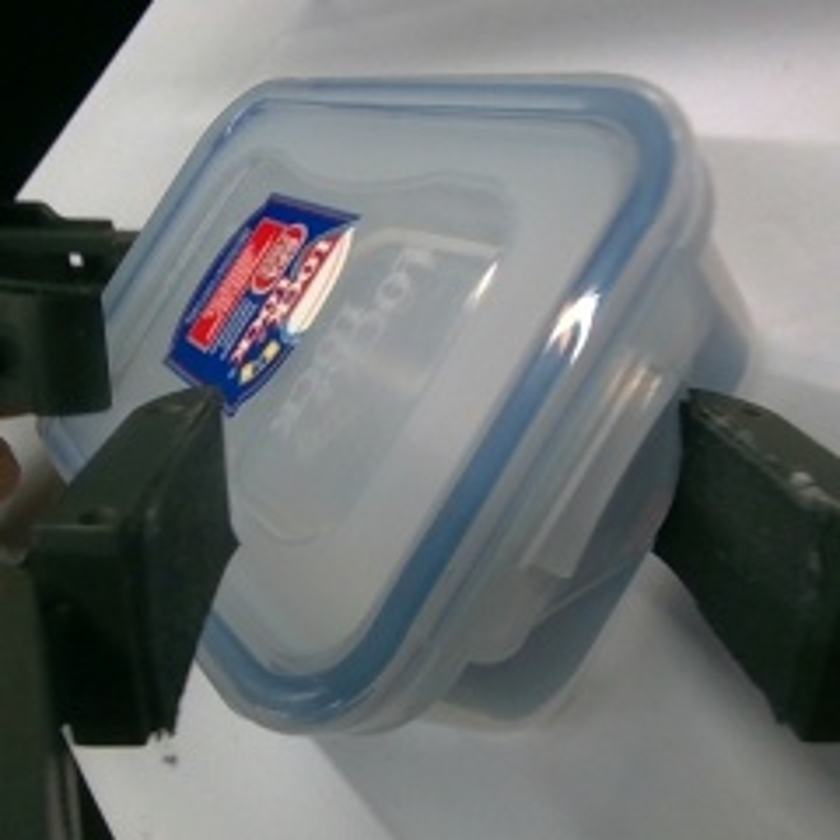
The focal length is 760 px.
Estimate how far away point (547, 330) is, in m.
0.10
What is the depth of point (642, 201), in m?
0.09
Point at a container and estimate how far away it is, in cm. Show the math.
Position in the image: (407, 271)
Edges: (379, 82), (379, 726)
Size in pixels = 726 - 82 = 644 px
Physical size: about 10.4 cm
Depth = focal length * physical size / size in pixels = 760 * 10.4 / 644 = 12.3 cm
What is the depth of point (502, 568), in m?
0.10
